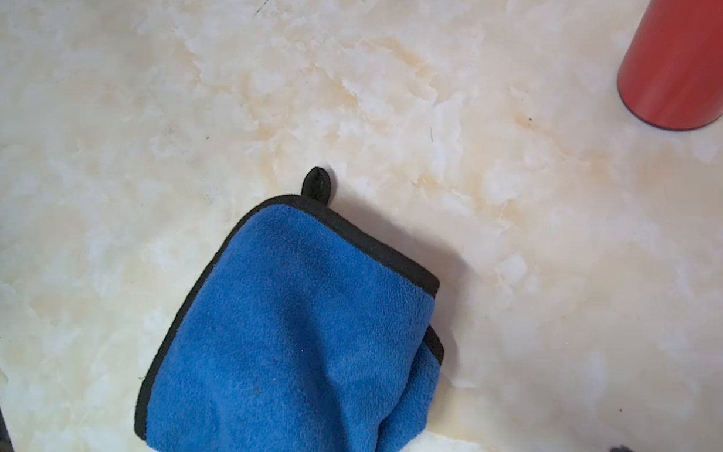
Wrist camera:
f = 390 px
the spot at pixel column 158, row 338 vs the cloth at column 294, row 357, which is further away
Probably the spot at pixel column 158, row 338.

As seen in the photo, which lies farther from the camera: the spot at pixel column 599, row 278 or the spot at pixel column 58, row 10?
the spot at pixel column 58, row 10

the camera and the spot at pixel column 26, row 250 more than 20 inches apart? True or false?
false

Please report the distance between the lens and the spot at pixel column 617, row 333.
Depth: 8.3 inches.

